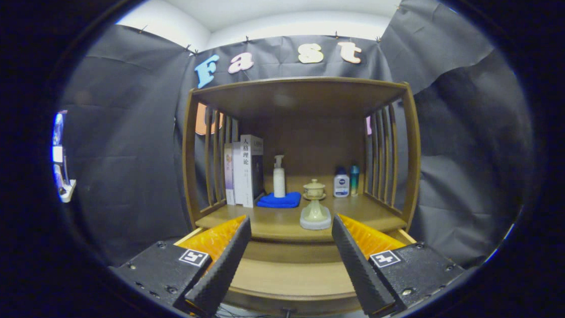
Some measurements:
Please tell me the depth of the wooden cabinet at <298, 172> as seen from the camera. Measure in cm. -> 67.9
Farther one, the blue cloth at <280, 201> or pixel <273, 55>? -> pixel <273, 55>
In the actual world, pixel <405, 159> is how far from the wooden cabinet at <298, 172>, in cm? -> 70.9
Of pixel <275, 75> and pixel <362, 194>, which has the smaller depth? -> pixel <362, 194>
From the camera's point of view, is pixel <181, 196> or pixel <405, 159> farther away? -> pixel <181, 196>
Tell me how far it is between the blue cloth at <280, 201> and pixel <273, 55>. Measure in cm. -> 123.4
In terms of depth, which comes first from the camera: pixel <168, 102> or pixel <423, 207>? -> pixel <423, 207>
